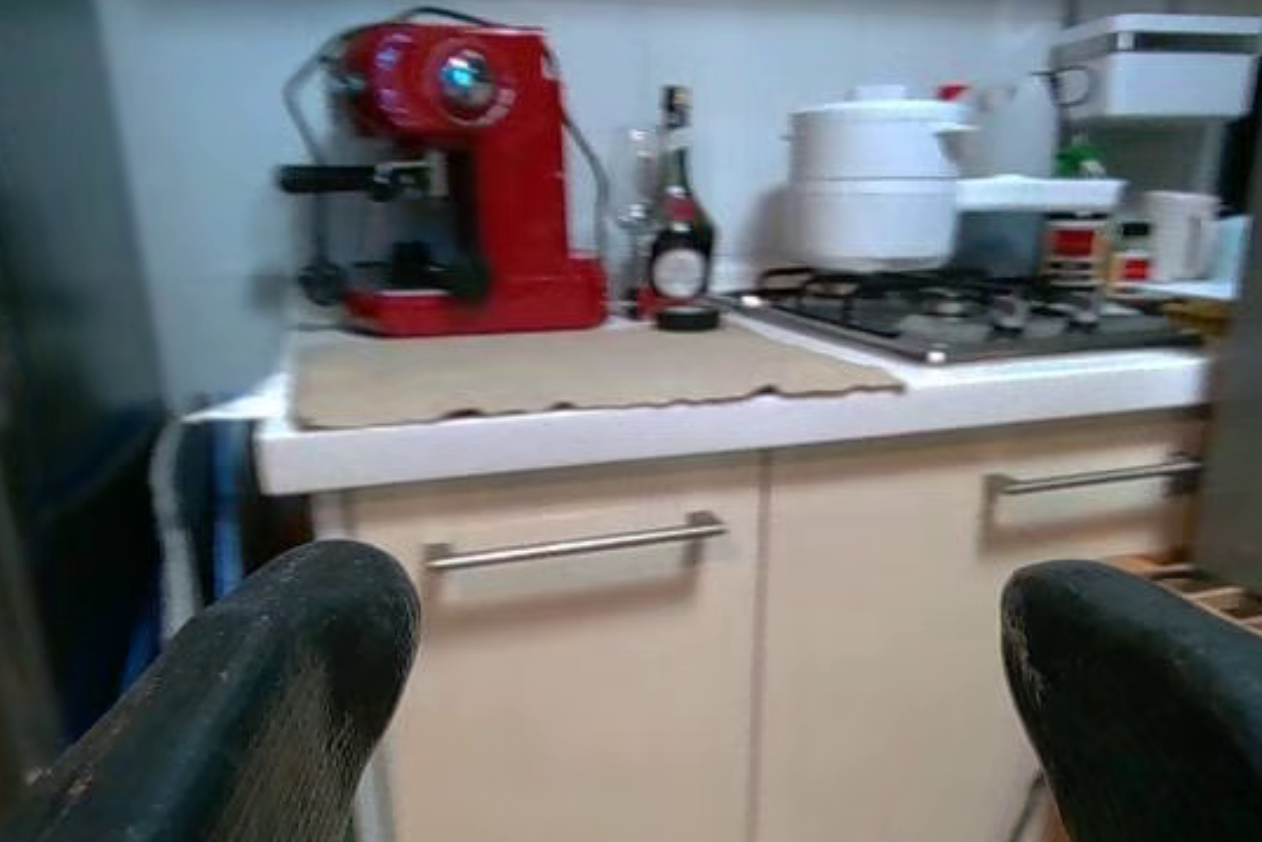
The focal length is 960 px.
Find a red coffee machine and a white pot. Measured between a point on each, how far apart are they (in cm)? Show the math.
Red coffee machine: at (442, 175), depth: about 96.9 cm
White pot: at (877, 175), depth: about 99.8 cm
Difference in the image plane: about 45.0 cm
Depth difference = 99.8 - 96.9 = 2.9 cm
Total distance = sqrt(difference in the image plane^2 + depth difference^2) = sqrt(45.0^2 + 2.9^2) = 45.1 cm
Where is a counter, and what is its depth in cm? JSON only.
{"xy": [572, 433], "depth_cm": 63.4}
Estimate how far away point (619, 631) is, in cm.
70.1
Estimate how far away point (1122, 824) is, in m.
0.08
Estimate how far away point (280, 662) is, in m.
0.07
